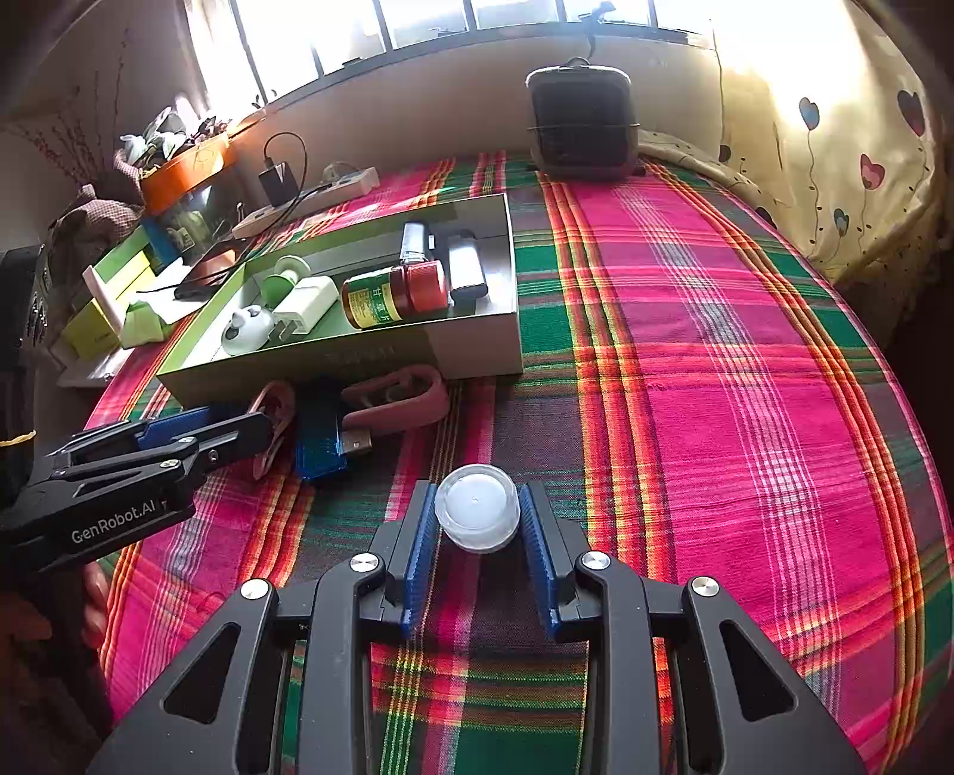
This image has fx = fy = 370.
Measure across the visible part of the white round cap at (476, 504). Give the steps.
Physical size ≈ 2.9 cm
Endpoints: (469, 465), (485, 553)
Size in the image = √((485 - 469)² + (553 - 465)²) = 89 px
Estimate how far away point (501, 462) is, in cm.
14.0
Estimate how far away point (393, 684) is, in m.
0.092
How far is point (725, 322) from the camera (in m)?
0.163
